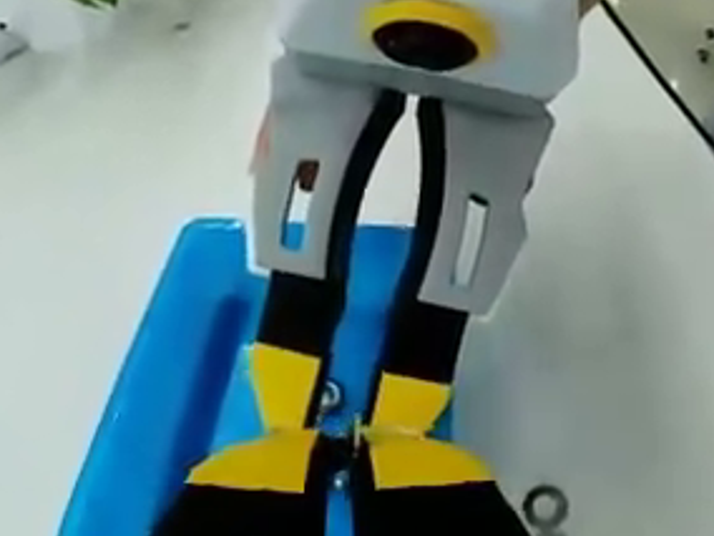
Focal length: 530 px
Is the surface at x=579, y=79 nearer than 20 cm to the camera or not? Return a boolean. False
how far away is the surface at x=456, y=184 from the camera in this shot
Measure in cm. Roughly 15.1 cm
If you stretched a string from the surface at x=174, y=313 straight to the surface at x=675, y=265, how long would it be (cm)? Roughly 27.1 cm
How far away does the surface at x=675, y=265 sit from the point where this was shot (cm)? Roughly 27.3 cm
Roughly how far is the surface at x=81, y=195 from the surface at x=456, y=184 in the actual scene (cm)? Roughly 29.3 cm
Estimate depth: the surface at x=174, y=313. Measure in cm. Roughly 22.1 cm
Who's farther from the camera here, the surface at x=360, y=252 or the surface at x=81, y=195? The surface at x=81, y=195
